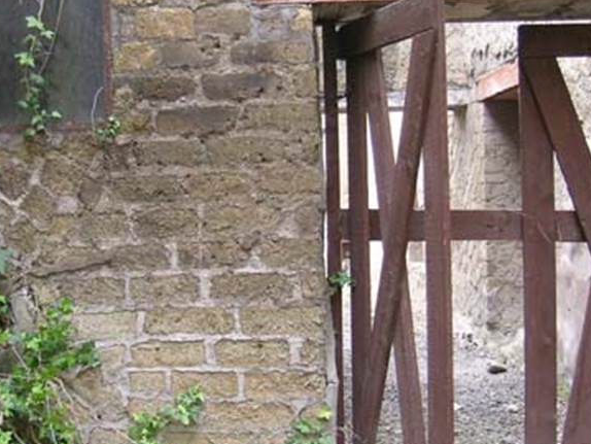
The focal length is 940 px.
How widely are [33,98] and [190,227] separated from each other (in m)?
0.85

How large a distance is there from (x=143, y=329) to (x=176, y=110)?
0.94m

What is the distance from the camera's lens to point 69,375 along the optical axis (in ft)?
12.9

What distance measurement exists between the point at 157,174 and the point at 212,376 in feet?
2.92

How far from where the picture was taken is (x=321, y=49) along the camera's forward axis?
178 inches

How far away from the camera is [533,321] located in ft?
15.2

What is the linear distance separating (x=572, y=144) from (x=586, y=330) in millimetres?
908

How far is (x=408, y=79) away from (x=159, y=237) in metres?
1.23

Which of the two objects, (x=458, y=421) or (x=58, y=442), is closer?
(x=58, y=442)

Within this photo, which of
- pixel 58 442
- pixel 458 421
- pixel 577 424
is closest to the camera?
pixel 58 442

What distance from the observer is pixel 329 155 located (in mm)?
4410

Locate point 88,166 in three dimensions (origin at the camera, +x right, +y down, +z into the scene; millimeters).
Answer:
(-880, -237, 3923)

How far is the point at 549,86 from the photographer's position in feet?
15.2

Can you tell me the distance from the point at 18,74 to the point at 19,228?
2.16 feet

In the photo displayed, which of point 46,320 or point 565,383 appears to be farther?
point 565,383

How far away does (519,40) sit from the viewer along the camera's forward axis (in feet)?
15.3

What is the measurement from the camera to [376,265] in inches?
425

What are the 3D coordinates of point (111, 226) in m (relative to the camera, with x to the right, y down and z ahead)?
(-0.78, 0.02, 3.93)

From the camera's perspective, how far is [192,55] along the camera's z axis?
3.96 metres

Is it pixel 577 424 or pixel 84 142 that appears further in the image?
pixel 577 424

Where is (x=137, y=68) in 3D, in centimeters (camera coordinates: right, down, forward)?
(-67, -65, 394)

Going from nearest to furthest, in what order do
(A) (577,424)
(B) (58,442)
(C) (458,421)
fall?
1. (B) (58,442)
2. (A) (577,424)
3. (C) (458,421)

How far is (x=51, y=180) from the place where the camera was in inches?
154
